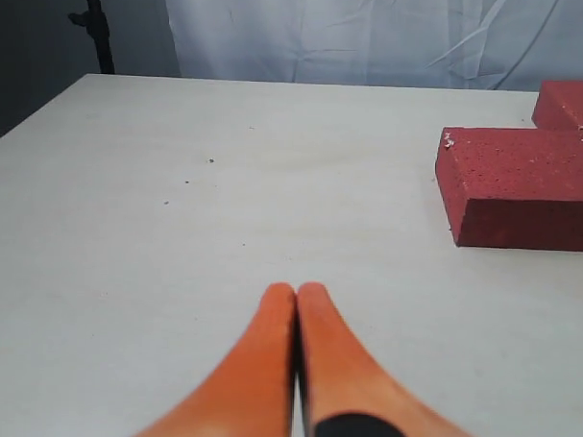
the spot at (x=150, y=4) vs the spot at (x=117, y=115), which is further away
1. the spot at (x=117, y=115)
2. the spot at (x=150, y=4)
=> 2
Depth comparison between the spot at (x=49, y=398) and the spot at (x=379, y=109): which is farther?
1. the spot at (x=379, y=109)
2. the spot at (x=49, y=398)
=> 1
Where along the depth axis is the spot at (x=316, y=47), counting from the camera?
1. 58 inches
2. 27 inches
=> 2
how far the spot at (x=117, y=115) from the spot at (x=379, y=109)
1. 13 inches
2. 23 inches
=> 1
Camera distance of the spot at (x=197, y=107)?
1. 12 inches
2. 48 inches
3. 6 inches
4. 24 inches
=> 4
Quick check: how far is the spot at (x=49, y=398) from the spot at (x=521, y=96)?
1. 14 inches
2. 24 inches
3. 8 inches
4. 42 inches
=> 2
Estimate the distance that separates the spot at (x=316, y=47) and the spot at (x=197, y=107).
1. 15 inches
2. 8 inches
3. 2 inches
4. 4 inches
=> 2
